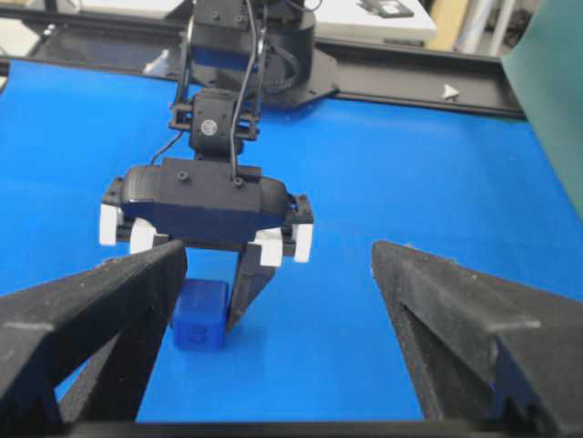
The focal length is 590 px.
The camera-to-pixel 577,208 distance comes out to 0.654 m.
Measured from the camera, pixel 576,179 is 0.673 m away.
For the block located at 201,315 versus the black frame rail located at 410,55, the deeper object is the black frame rail.
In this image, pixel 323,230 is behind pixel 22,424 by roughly 0.508 m.
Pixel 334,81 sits 0.777 m from the camera.
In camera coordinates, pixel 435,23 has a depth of 2.409 m.
